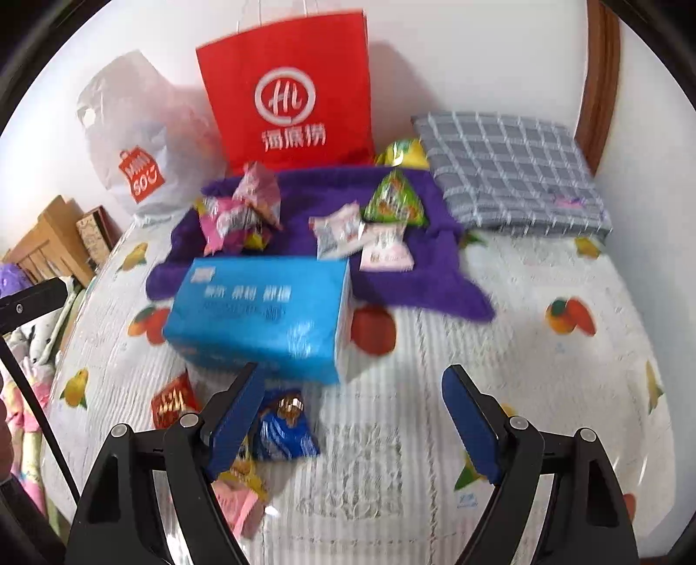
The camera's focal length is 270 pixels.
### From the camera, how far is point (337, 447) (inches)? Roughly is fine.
Point (337, 447) sits about 7 in away.

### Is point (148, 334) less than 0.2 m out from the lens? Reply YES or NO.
NO

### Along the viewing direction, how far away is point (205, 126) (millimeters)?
Close to 336 mm.

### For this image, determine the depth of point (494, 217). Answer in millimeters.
Somewhere near 285 mm.

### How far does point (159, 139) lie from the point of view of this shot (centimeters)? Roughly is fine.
27 cm.

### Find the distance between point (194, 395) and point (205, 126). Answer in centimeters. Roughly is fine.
roughly 42 cm

